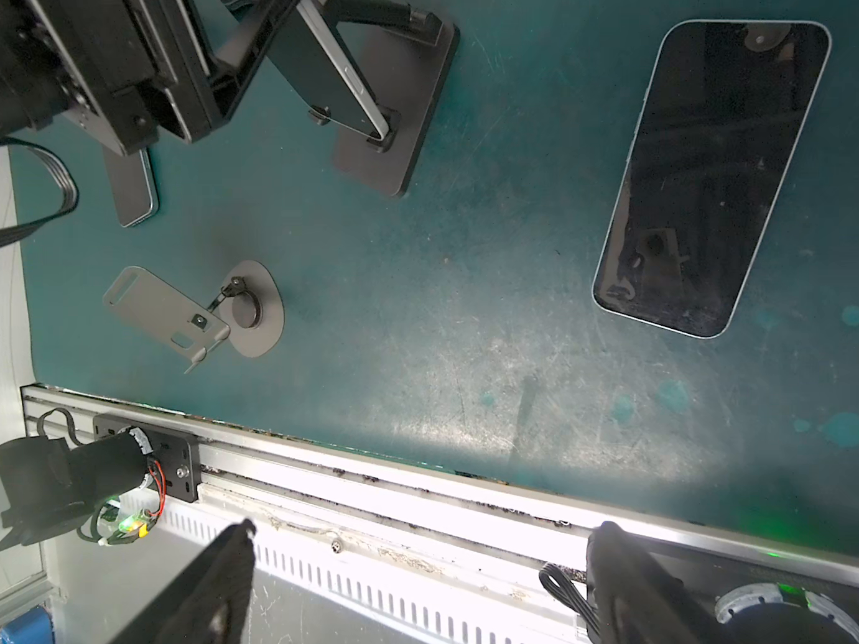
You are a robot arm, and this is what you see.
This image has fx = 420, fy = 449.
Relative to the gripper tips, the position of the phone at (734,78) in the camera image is higher.
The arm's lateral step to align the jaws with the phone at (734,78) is 15.9 cm to the right.
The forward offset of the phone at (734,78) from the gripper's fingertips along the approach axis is 17.3 cm.
